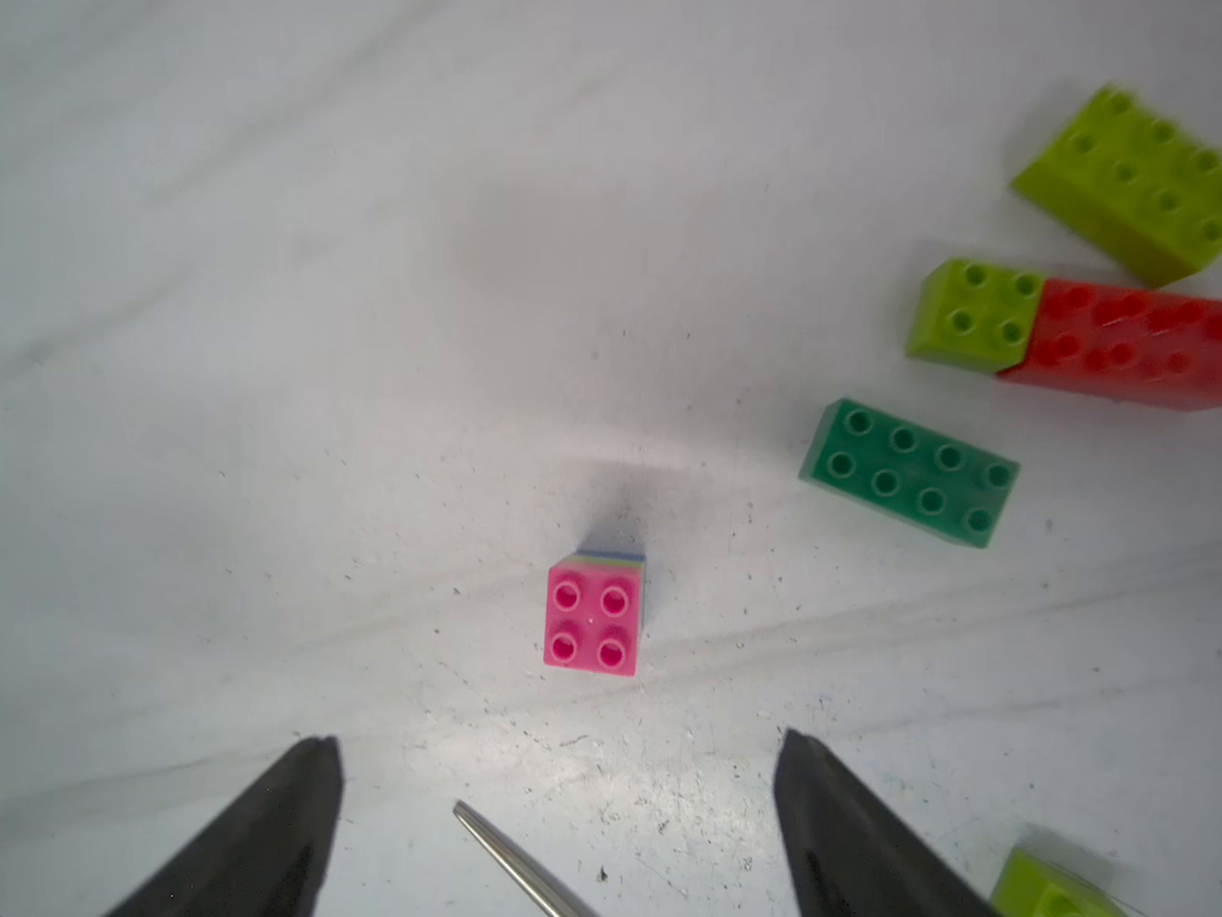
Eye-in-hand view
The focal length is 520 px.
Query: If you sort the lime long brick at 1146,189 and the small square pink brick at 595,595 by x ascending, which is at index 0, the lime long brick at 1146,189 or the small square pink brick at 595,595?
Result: the small square pink brick
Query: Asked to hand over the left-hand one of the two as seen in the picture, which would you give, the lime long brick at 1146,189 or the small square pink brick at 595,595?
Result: the small square pink brick
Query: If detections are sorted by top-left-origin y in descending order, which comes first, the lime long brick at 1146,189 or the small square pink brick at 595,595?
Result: the small square pink brick
